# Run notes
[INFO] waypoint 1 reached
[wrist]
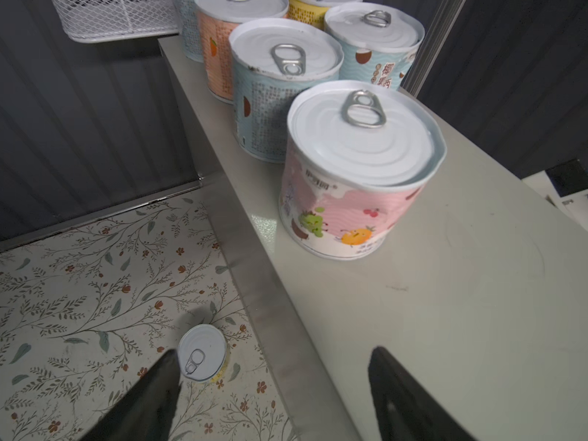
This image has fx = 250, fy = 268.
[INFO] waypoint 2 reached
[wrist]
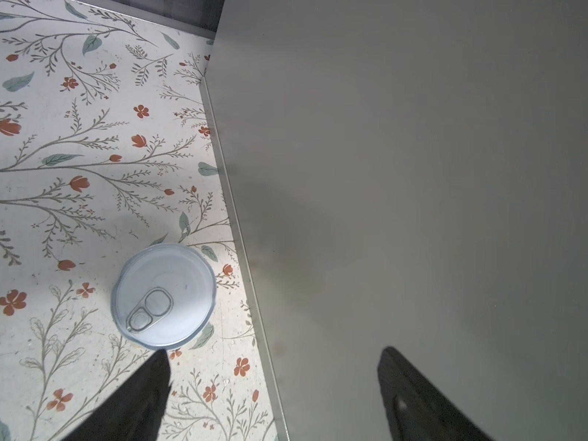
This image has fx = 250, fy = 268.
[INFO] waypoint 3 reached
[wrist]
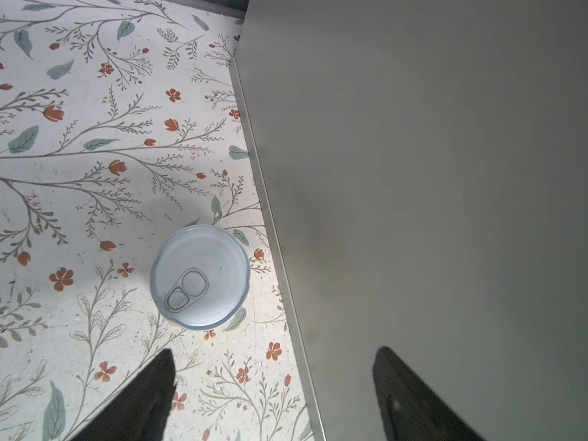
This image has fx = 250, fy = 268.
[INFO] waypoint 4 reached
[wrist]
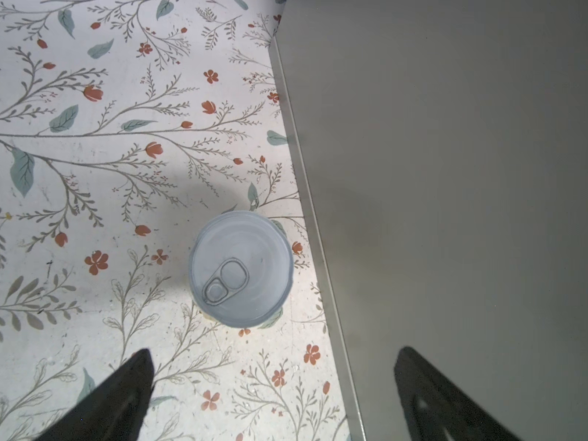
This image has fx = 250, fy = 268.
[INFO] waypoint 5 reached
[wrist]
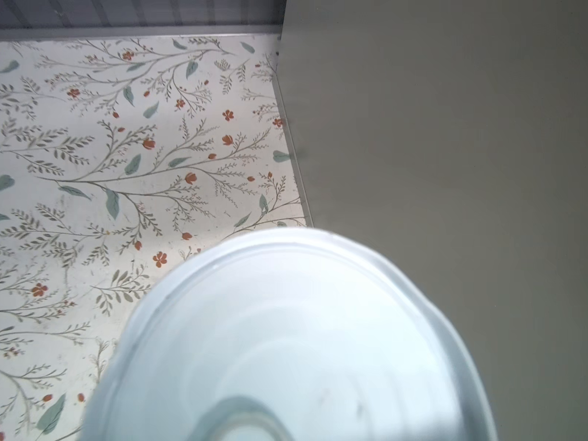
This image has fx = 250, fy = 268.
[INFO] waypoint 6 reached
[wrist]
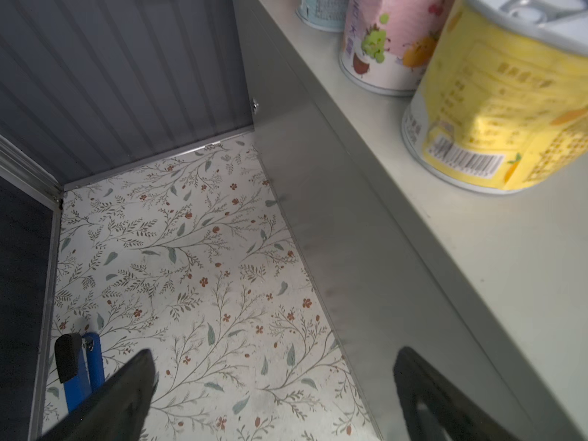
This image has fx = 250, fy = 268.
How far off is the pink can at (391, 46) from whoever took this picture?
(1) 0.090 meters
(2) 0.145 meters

(2) 0.145 meters

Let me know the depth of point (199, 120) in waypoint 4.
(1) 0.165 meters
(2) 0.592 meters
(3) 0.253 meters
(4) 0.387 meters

(3) 0.253 meters

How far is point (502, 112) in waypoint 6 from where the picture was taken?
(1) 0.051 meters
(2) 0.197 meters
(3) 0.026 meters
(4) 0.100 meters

(4) 0.100 meters

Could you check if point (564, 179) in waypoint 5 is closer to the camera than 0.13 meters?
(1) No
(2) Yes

(2) Yes

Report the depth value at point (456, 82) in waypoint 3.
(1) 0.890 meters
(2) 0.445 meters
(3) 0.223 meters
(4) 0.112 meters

(4) 0.112 meters

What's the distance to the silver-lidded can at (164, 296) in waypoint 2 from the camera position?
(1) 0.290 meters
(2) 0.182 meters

(2) 0.182 meters

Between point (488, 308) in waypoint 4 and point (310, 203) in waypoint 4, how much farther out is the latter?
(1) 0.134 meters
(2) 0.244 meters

(1) 0.134 meters

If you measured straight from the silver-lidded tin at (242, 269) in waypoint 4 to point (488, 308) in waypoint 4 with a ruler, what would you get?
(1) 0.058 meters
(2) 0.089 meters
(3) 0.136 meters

(3) 0.136 meters

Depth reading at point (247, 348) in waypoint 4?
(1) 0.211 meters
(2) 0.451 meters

(1) 0.211 meters

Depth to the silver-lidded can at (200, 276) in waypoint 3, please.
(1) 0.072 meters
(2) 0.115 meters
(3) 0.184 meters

(3) 0.184 meters

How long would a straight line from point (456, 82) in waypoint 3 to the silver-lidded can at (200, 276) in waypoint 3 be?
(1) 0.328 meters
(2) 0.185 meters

(2) 0.185 meters

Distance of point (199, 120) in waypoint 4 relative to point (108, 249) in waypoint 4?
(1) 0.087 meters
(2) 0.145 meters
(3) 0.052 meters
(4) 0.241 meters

(2) 0.145 meters

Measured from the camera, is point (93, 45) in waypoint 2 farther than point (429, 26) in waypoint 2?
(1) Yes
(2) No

(1) Yes

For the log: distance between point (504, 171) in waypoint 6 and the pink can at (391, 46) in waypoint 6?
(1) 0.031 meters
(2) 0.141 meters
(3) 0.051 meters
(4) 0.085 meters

(4) 0.085 meters

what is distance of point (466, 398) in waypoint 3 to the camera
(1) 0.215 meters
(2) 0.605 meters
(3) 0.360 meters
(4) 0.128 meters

(4) 0.128 meters

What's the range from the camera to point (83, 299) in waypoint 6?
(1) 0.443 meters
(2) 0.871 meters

(1) 0.443 meters

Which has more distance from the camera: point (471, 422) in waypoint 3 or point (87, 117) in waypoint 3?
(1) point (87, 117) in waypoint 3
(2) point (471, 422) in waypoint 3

(1) point (87, 117) in waypoint 3

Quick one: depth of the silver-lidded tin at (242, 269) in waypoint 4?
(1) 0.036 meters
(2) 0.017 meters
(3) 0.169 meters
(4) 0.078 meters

(3) 0.169 meters

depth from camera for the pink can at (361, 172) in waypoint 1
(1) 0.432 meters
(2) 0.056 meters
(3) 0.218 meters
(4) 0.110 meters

(4) 0.110 meters

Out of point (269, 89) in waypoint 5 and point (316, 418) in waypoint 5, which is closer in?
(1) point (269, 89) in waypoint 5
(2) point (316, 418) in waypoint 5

(2) point (316, 418) in waypoint 5

